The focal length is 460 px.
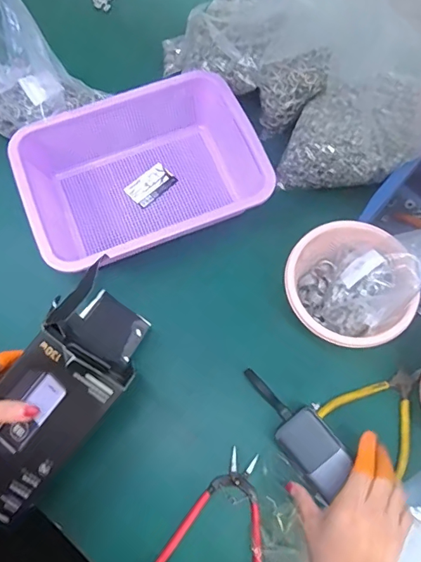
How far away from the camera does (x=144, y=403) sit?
60.0cm

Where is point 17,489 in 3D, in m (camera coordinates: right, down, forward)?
(-0.190, 0.204, 0.451)

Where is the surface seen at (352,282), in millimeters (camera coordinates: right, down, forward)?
(170, 2, 555)

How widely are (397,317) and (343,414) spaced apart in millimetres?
138

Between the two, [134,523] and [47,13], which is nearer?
[134,523]

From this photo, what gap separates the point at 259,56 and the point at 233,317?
37.3 cm

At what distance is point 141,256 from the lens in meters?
0.643

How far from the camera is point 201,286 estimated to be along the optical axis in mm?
657

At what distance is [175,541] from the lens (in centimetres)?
51.0

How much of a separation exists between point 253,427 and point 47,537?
36.7 cm

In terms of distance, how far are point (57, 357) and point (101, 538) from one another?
0.237 m

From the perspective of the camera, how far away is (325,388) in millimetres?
600

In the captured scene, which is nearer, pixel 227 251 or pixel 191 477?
pixel 191 477

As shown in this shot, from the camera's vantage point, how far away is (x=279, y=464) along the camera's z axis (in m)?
0.538

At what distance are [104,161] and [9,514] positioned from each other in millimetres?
470

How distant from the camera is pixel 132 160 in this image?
69.4 centimetres

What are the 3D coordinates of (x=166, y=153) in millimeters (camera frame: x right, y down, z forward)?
(-66, -190, 698)

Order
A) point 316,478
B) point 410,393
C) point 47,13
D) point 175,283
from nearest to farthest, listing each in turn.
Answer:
1. point 316,478
2. point 410,393
3. point 175,283
4. point 47,13

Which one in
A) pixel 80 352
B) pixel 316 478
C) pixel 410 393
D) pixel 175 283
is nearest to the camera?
pixel 80 352

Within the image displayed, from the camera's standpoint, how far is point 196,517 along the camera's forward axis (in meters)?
0.526

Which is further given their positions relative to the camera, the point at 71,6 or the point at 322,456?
the point at 71,6

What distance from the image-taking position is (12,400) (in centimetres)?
44.2

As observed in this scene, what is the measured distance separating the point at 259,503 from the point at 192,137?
508 millimetres
